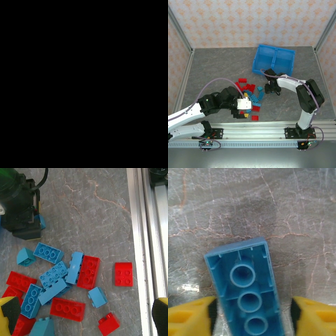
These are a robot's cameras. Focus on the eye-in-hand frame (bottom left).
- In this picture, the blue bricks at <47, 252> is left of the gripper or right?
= left
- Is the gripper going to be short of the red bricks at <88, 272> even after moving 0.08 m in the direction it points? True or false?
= true
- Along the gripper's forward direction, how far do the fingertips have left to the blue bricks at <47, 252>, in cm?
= 21.5
